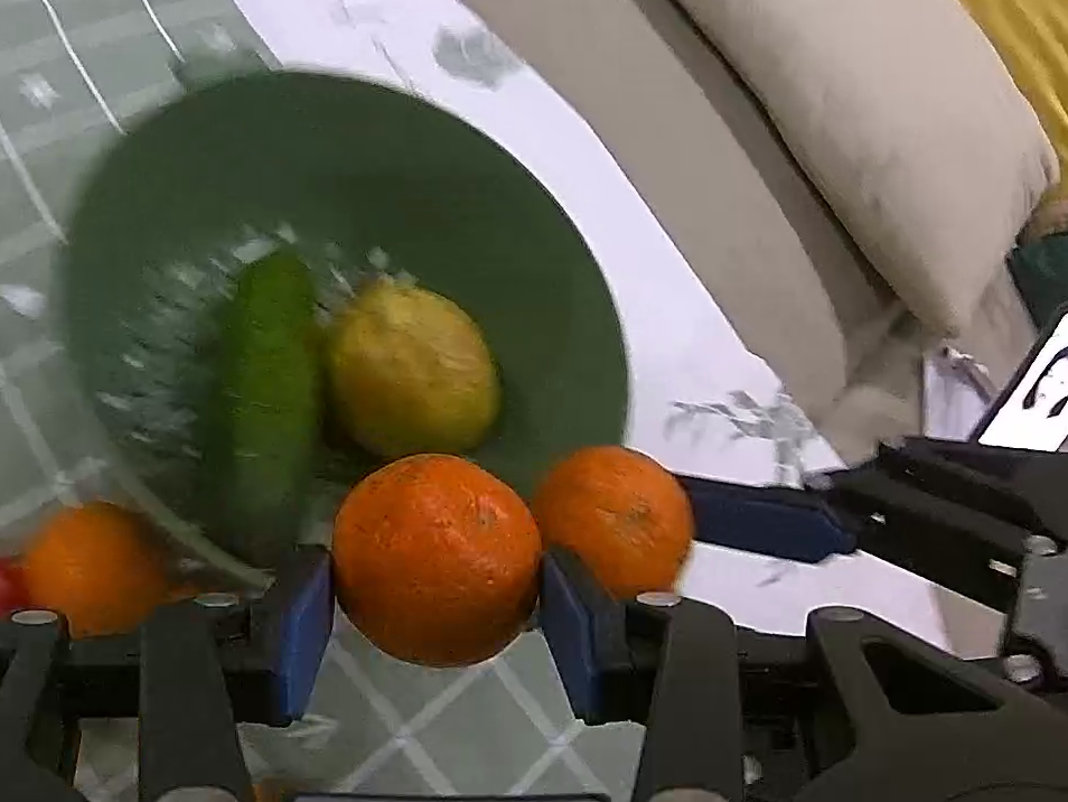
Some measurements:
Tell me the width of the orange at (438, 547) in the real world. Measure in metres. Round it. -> Around 0.04 meters.
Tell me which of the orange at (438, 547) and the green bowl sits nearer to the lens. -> The orange.
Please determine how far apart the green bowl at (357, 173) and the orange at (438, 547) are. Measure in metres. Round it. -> Around 0.22 meters.
